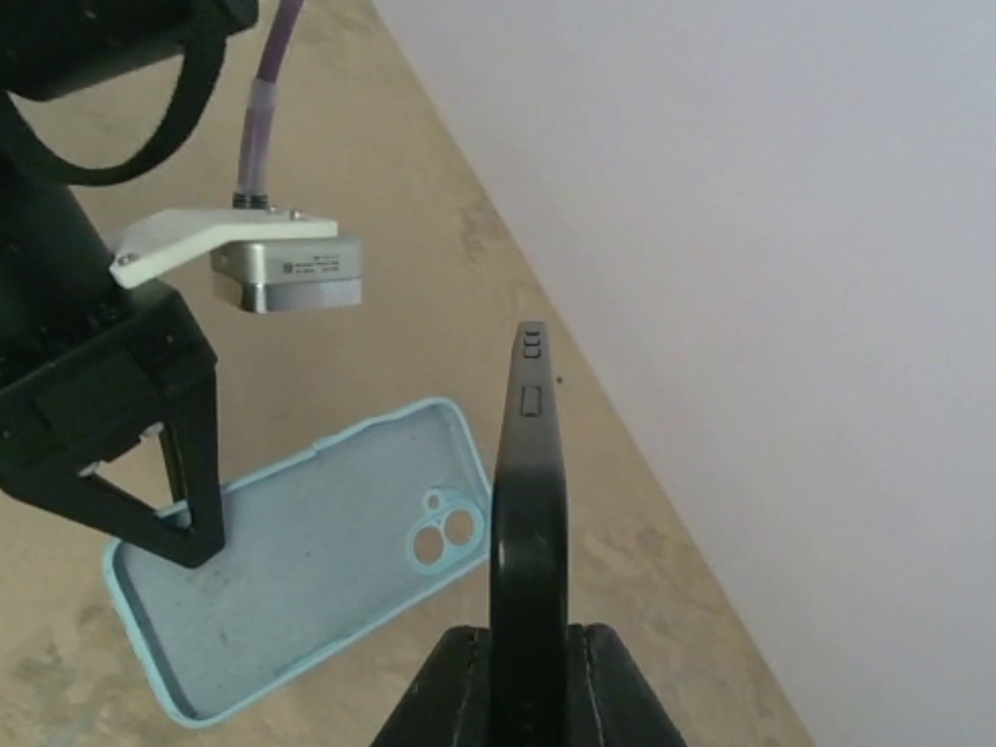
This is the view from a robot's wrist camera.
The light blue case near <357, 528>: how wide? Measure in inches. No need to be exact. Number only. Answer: 3
